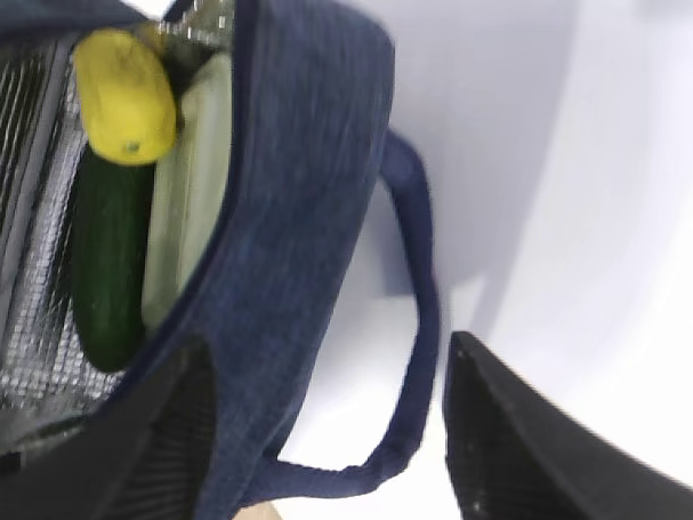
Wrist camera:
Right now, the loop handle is 0.13 m from the gripper tips.
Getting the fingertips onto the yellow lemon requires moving 0.09 m to the left, 0.03 m up and 0.16 m forward.
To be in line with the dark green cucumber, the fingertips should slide 0.11 m to the left.
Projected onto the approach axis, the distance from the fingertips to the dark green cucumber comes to 0.18 m.
